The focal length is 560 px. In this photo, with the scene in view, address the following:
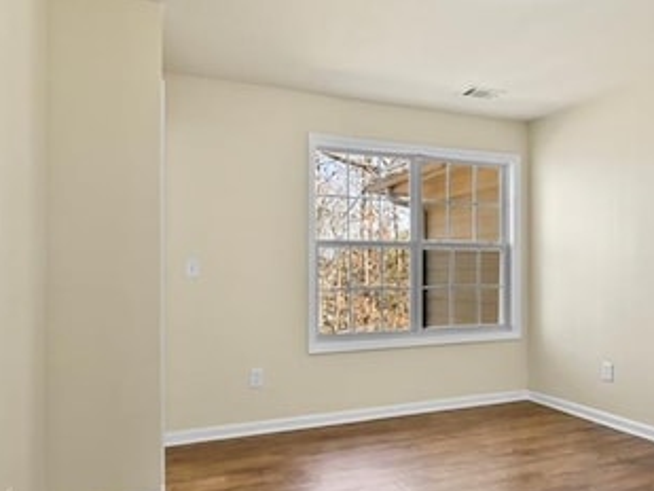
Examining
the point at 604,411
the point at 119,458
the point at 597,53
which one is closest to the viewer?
the point at 119,458

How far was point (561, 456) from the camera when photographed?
10.4ft

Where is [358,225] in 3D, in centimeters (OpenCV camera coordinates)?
(27, -15, 434)

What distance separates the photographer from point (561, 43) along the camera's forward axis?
10.2ft

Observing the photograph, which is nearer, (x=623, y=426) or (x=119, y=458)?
(x=119, y=458)

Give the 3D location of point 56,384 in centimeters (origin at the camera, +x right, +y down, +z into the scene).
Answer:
(-117, 62, 261)

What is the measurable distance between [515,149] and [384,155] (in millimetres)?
1216

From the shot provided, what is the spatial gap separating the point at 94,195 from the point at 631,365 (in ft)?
11.3

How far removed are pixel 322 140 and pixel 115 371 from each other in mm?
2214

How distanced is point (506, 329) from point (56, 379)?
3.40 metres

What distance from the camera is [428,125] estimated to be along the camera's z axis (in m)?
4.49

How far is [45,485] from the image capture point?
8.30ft

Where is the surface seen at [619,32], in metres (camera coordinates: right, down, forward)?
(1.59, -1.14, 2.92)

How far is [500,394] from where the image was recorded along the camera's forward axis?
14.9 ft

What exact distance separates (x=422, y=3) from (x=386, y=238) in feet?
6.60

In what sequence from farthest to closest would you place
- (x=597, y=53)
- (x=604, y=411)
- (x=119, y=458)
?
(x=604, y=411) > (x=597, y=53) > (x=119, y=458)

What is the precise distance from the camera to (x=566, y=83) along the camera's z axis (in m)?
3.76

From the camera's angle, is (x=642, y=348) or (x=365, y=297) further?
(x=365, y=297)

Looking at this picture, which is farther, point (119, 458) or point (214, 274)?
point (214, 274)

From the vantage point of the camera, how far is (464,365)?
444 centimetres

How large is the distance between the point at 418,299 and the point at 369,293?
42cm

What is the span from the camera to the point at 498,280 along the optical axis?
471cm

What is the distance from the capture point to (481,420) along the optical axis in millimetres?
4011
